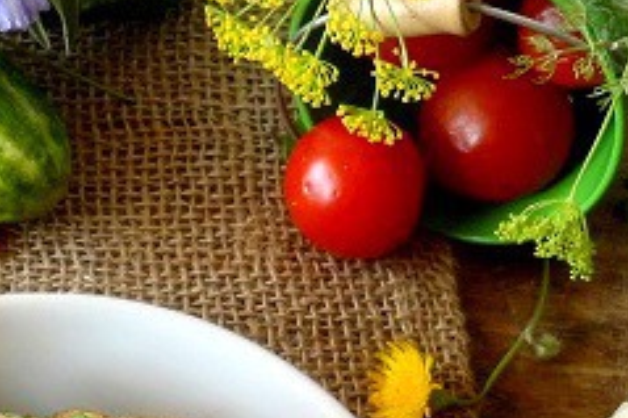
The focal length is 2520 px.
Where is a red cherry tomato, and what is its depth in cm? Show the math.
Location: (495, 132)
Edges: (419, 130), (571, 132)
Span in the image = sqrt((571 - 419)^2 + (132 - 130)^2) = 152 px
True span: about 3.3 cm
Distance = focal length * true span / span in the image = 2520 * 3.3 / 152 = 54.7 cm
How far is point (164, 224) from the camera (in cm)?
55.9
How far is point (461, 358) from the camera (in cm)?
54.8
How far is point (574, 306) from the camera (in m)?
0.565
